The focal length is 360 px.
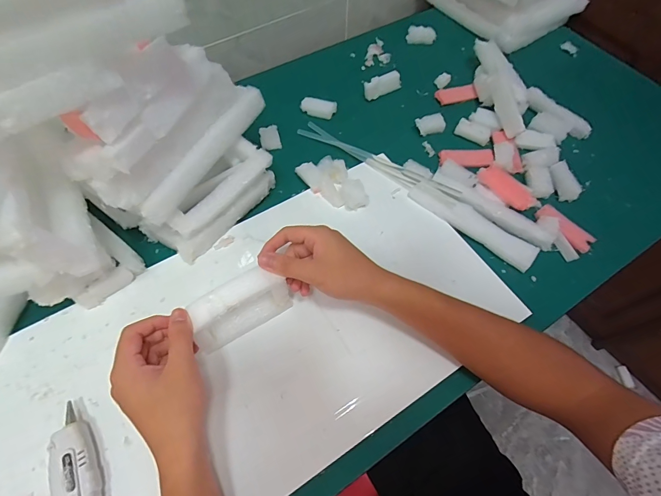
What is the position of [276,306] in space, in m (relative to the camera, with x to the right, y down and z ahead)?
(-0.063, 0.068, 0.415)

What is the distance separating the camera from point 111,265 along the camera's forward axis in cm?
41.1

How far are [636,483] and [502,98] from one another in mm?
498

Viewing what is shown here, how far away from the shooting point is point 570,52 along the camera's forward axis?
0.67 m

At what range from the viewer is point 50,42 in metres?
0.26

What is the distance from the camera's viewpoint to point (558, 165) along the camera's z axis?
51.8cm

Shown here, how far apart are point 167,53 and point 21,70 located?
0.391ft

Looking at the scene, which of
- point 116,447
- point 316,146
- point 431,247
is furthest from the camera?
point 316,146

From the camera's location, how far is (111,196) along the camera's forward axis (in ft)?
1.16

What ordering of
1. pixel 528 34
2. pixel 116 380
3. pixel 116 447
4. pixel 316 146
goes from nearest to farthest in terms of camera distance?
pixel 116 380
pixel 116 447
pixel 316 146
pixel 528 34

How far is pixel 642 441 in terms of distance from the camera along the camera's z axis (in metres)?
0.27

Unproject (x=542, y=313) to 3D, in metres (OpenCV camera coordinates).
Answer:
(0.256, 0.079, 0.434)

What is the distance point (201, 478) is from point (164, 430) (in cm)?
5.1

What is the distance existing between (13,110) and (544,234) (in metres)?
0.56

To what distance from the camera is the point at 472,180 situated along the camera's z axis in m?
0.51

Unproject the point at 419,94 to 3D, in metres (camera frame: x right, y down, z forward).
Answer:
(0.151, -0.261, 0.612)

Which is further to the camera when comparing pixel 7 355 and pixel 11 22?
pixel 7 355

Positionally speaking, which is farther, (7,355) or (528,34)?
(528,34)

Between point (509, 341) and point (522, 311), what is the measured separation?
9.4 cm

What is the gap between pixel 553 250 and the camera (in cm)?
47.3

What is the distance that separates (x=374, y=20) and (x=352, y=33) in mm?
55

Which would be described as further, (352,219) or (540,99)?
(540,99)

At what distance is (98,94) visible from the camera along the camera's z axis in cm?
29.6
